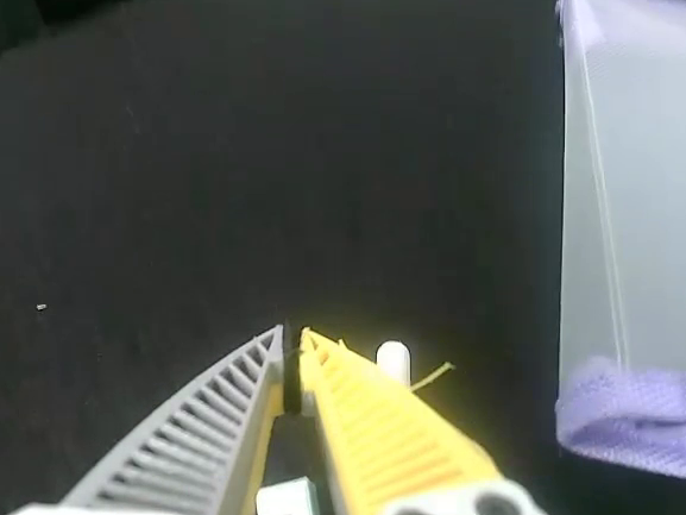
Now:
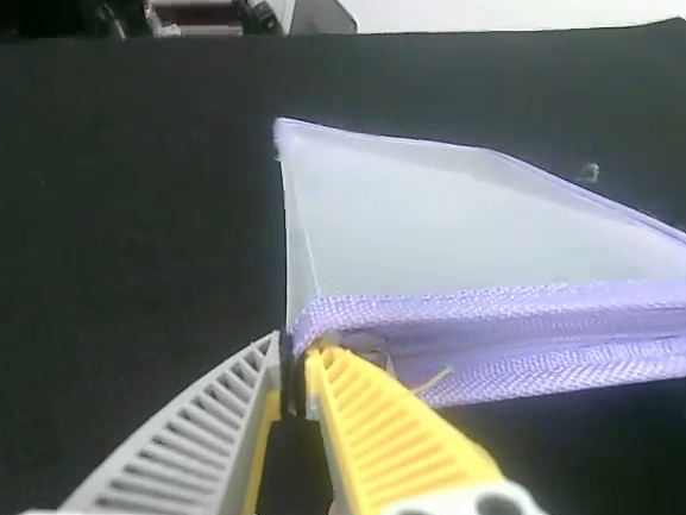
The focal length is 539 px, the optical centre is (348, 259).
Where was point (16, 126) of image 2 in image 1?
[107, 115]
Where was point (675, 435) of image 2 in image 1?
out of view
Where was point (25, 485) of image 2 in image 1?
hidden
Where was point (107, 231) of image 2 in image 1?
[206, 173]
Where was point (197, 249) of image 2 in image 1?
[288, 163]
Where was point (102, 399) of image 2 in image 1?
[243, 307]
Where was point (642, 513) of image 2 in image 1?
out of view
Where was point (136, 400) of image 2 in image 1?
[272, 300]
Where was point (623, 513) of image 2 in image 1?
out of view
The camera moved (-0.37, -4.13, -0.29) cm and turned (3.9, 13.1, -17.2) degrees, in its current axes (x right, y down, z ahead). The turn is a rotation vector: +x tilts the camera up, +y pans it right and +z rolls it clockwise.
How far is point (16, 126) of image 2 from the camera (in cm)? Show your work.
Match in image 1: (107, 115)
Lens distortion: small
Without the rotation = (107, 115) rotated by (-3.9, -13.1, 17.2) degrees = (6, 46)
Shift in y = 46 - 126 = -80 px
Pixels from centre = 46 - 259 = -213 px
Depth = (focal length * move down - pixels from centre * move ahead) / shift = (539 * (-4.13) - (-213) * (-0.29)) / (-80) = (-2226.07 - 61.77) / (-80) = -2287.84 / (-80) = 28.6 cm
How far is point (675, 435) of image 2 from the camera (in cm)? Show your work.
Match in image 1: out of view, so can't triangulate
Depth ≈ 23.9 cm
